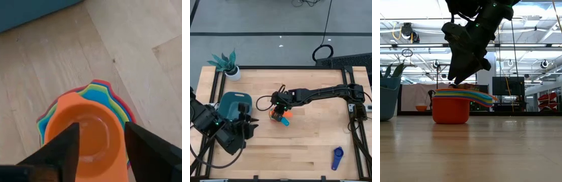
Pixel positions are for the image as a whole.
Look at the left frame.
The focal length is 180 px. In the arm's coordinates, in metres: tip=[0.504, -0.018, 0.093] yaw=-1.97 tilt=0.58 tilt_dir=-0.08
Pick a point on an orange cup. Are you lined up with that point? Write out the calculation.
Orange cup: pixel (83, 135)
Going straight down, the gripper lands at: (105, 130)
Offset right in the picture ≈ -0.017 m
Offset up in the picture ≈ -0.004 m
Picture right, in the arm's axes = (cos(yaw), sin(yaw)) = (cos(-1.97), sin(-1.97)) = (-0.389, -0.921)
Picture up, in the arm's axes = (-sin(yaw), cos(yaw)) = (0.921, -0.389)
Move = offset right × picture right + offset up × picture up = -0.017 × (-0.389, -0.921) + (-0.004) × (0.921, -0.389) = (0.003, 0.017) m
Goal = tip + move = (0.504, -0.018) + (0.003, 0.017) = (0.507, -0.001) m
Distance to move = √(0.003² + 0.017²) = 0.017 m
Lined up (within 0.02 m)? 0.017 < 0.02, so yes
